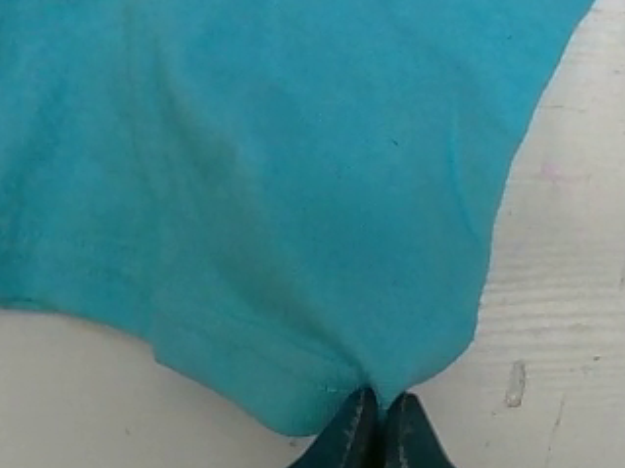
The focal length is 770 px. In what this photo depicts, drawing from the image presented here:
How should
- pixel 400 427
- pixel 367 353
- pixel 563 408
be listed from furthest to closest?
pixel 563 408
pixel 367 353
pixel 400 427

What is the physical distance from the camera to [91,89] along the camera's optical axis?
0.691ft

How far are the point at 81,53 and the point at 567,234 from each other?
0.452 feet

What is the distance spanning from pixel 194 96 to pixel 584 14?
10.4 cm

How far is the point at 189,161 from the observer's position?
0.205m

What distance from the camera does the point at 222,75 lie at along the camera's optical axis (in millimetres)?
203

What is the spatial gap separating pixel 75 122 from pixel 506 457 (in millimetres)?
153

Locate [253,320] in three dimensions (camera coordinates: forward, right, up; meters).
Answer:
(0.208, -0.015, -0.023)

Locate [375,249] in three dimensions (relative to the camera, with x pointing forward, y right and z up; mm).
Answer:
(206, 17, -4)

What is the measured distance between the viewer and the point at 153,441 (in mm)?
228

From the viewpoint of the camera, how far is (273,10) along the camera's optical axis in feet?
0.673

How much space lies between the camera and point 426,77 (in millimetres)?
204

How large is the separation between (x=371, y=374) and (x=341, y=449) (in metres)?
0.090

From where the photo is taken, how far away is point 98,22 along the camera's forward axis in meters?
0.209

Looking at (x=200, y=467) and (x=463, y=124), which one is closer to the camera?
(x=463, y=124)

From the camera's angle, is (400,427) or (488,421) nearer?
(400,427)

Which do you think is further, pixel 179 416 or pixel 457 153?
pixel 179 416

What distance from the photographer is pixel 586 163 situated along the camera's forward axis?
21.1 centimetres

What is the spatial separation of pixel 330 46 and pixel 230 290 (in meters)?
0.069

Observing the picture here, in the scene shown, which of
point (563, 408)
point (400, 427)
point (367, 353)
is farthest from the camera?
point (563, 408)

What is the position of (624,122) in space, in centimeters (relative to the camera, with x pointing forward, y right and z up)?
(20.9, 8.7, 3.1)

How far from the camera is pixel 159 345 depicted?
0.218 meters

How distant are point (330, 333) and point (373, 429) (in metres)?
0.080
